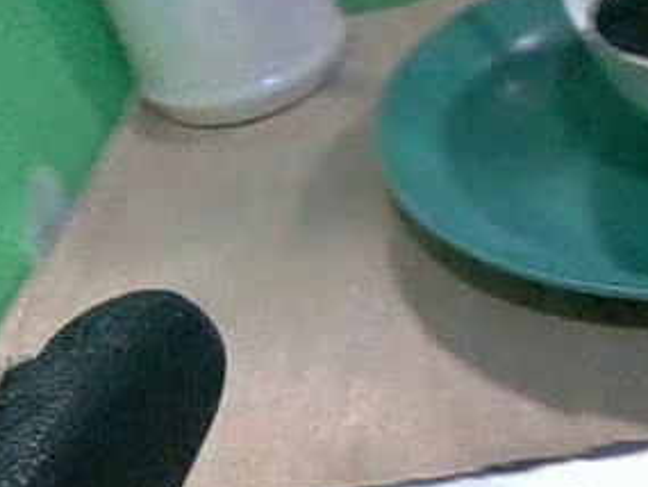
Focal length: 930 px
### Does the surface at (524,340) appear deeper in the image than the surface at (305,253)?
No.

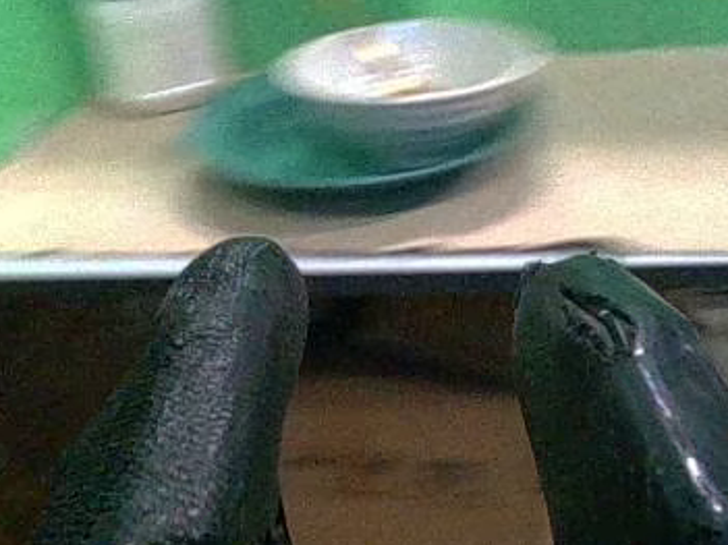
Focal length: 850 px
### Does the surface at (59,297) appear deeper in the image than the bowl @ (405,75)?
No.

